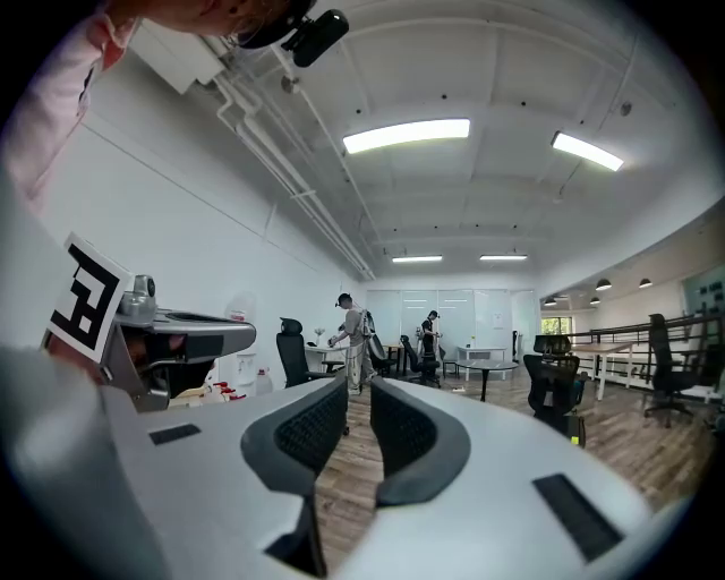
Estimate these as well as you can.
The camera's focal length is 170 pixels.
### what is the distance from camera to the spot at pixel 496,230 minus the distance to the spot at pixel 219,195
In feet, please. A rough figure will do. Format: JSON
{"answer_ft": 7}

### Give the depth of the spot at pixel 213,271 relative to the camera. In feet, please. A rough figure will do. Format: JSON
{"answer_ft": 4}

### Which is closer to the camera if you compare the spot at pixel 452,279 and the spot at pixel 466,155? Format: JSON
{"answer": "spot at pixel 466,155"}

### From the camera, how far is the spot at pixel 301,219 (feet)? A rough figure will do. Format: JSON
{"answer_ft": 9}

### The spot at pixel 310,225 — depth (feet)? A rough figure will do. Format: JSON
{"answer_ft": 10}

